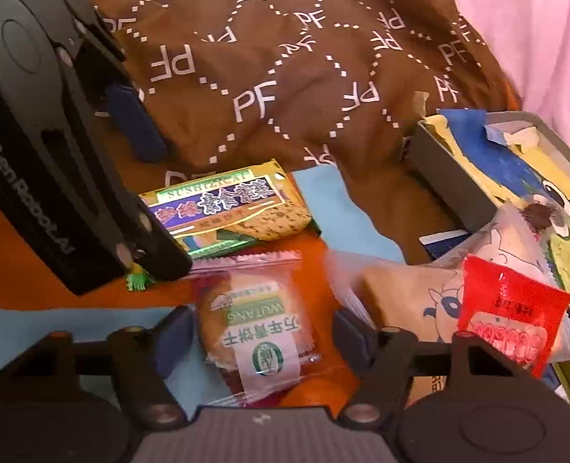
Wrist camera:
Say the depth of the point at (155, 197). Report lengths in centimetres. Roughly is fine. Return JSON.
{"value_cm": 18}

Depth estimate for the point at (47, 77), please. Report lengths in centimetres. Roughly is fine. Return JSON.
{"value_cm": 7}

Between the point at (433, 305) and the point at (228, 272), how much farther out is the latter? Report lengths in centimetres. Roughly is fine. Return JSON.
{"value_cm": 2}

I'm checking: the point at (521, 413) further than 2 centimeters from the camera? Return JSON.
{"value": true}

